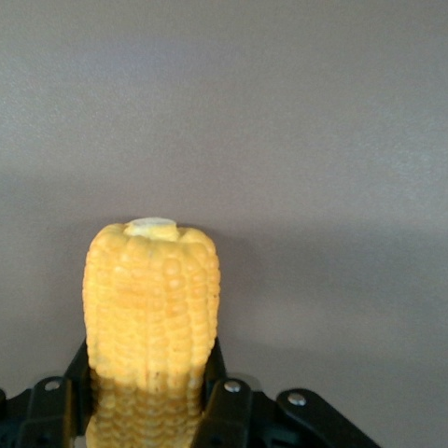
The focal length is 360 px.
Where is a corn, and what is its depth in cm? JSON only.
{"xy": [151, 271], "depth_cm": 12.2}
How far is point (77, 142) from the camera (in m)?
0.154
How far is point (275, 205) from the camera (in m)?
0.154
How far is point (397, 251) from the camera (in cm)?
15.5
